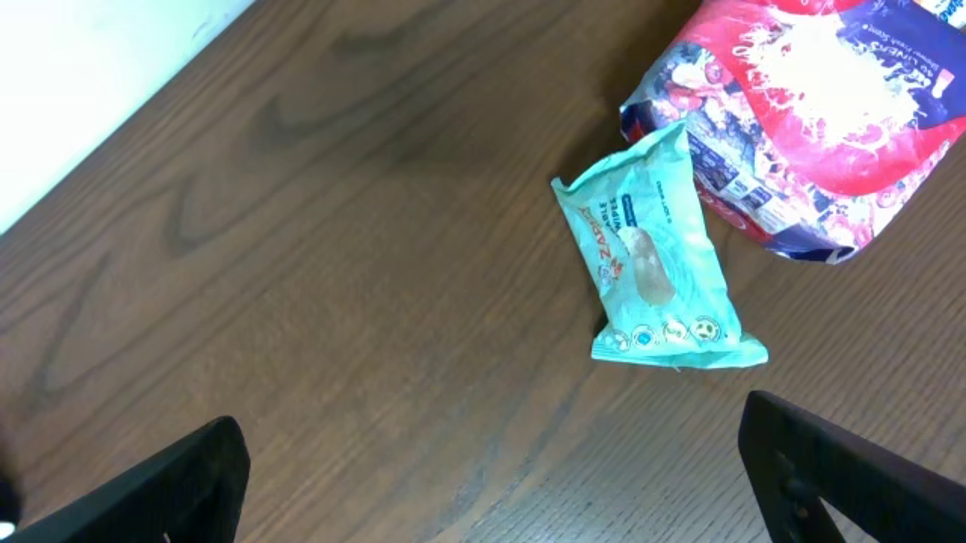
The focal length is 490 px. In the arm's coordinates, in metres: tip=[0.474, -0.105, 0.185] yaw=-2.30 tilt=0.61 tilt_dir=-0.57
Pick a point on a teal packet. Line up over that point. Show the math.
Teal packet: at (631, 205)
Going straight down, the gripper lands at: (515, 386)
Gap right in the picture ≈ 0.061 m
Gap up in the picture ≈ 0.094 m
Picture right, in the arm's axes = (cos(yaw), sin(yaw)) = (cos(-2.30), sin(-2.30)) = (-0.666, -0.746)
Picture up, in the arm's axes = (-sin(yaw), cos(yaw)) = (0.746, -0.666)
Move = gap right * picture right + gap up * picture up = 0.061 * (-0.666, -0.746) + 0.094 * (0.746, -0.666) = (0.029, -0.108) m
New position = tip + move = (0.474, -0.105) + (0.029, -0.108) = (0.503, -0.213) m
Length of the move = sqrt(0.029^2 + (-0.108)^2) = 0.112 m
Lined up before the move (within 0.02 m)? 0.112 >= 0.02, so no
